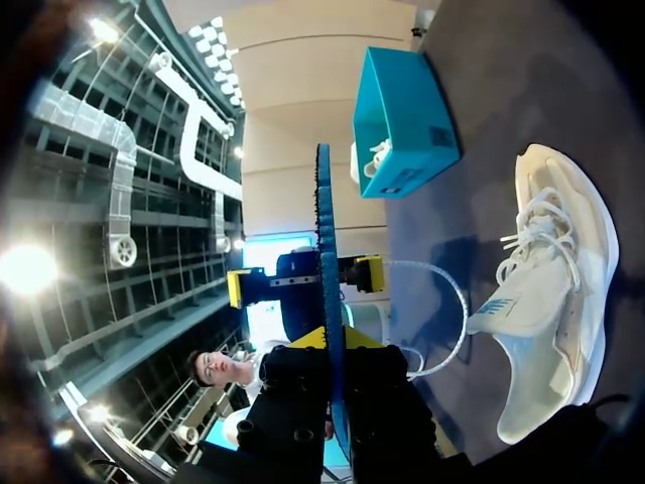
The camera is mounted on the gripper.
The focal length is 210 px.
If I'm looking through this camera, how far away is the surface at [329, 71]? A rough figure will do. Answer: 61 inches
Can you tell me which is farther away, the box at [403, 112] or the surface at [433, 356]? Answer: the surface at [433, 356]
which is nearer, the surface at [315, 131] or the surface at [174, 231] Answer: the surface at [315, 131]
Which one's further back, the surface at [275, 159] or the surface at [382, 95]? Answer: the surface at [275, 159]
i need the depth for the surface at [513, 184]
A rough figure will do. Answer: 8 inches
